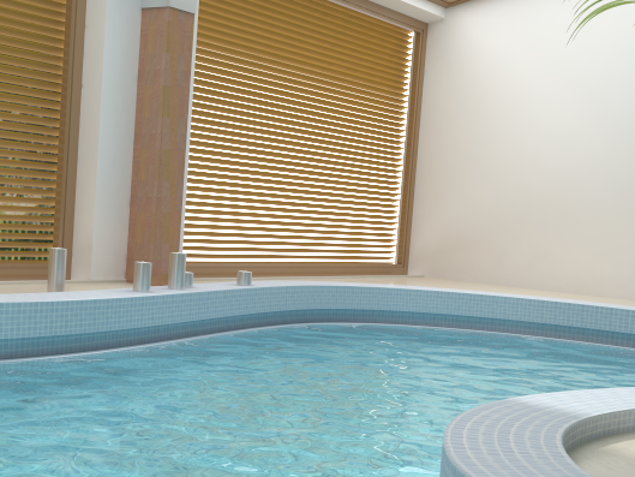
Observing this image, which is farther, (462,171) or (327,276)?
(462,171)

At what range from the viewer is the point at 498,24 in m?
12.3

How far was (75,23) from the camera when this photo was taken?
838 centimetres

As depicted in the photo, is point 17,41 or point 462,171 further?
point 462,171

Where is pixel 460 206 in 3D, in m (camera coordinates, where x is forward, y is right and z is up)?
(12.51, 1.68, 0.38)

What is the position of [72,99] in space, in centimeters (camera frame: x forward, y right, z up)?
(839, -190, 108)

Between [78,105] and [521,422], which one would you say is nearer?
[521,422]

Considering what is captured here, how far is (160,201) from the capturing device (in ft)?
28.0

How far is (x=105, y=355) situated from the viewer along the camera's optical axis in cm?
640

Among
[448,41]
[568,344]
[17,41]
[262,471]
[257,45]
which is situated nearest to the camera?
[262,471]

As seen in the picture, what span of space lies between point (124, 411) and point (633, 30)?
27.5 ft

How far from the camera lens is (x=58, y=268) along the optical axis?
23.2 feet

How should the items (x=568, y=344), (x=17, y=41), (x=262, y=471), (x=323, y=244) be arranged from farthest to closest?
(x=323, y=244), (x=568, y=344), (x=17, y=41), (x=262, y=471)

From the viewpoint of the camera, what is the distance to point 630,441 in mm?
3618

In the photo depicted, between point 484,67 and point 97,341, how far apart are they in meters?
7.15

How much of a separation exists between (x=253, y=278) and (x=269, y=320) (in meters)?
1.47

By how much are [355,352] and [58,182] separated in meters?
2.81

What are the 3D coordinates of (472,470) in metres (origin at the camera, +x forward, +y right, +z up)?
(2.68, 0.40, -0.59)

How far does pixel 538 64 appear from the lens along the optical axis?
1199cm

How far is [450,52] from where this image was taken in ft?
41.4

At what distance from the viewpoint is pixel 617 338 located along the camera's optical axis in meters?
9.06

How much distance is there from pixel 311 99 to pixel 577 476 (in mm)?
8980

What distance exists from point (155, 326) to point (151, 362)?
0.90 m
